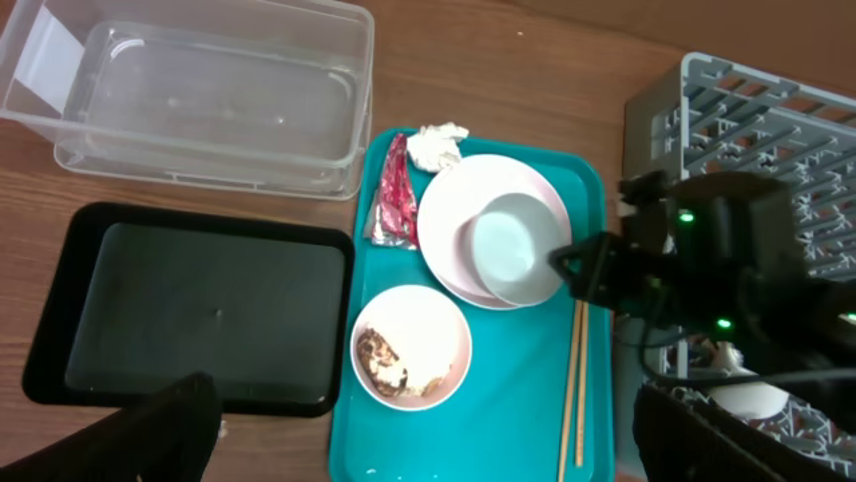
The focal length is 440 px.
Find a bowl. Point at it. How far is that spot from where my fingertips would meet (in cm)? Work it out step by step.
Where the fingertips would meet: pixel (424, 396), depth ≈ 9.5 cm
Bowl: pixel (411, 305), depth ≈ 45.6 cm
Ahead = object depth − fingertip depth = 45.6 − 9.5 = 36.1 cm
Right of the fingertips ≈ -1.8 cm
Down from the fingertips ≈ 3.3 cm
Straight-line distance = √(ahead² + right² + down²) = √(36.1² + (-1.8)² + 3.3²) = 36.3 cm
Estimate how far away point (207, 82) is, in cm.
50.5
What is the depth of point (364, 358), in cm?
42.8
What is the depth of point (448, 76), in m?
0.572
